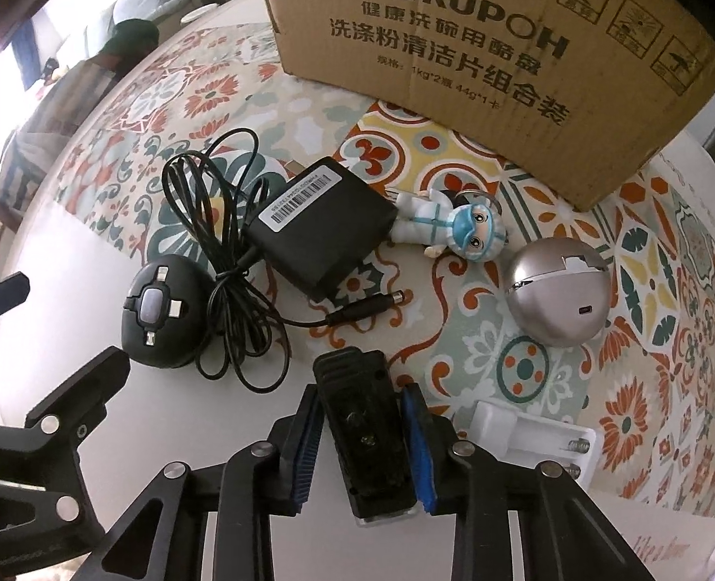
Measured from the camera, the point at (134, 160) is 175 mm away.
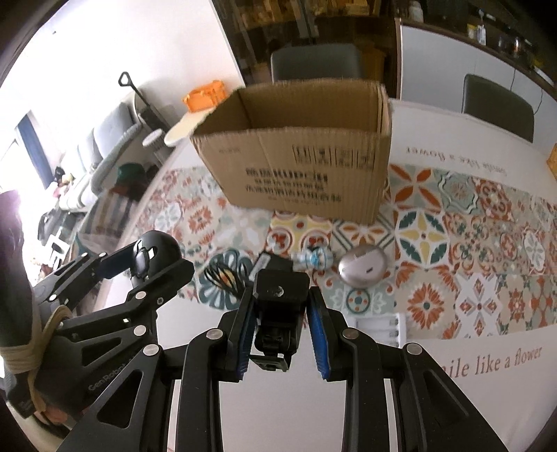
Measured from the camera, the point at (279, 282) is 105 mm away.
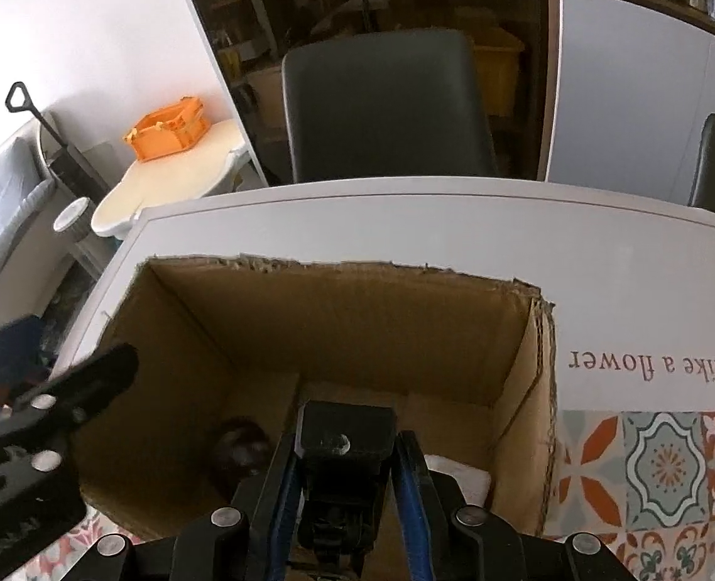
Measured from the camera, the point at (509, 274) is 361 mm away.
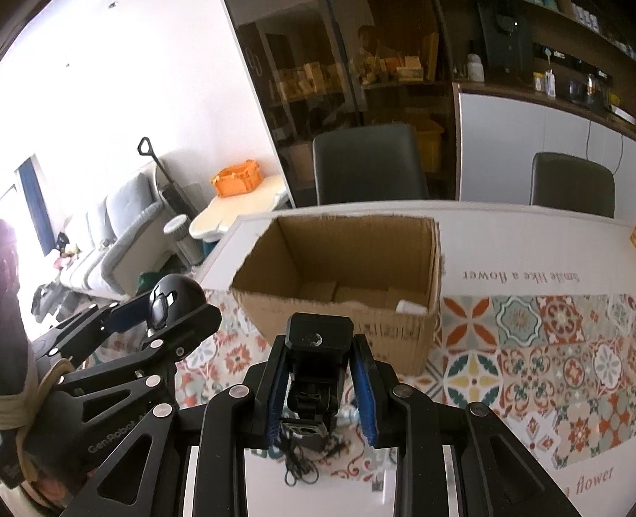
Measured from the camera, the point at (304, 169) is 1311 mm away.
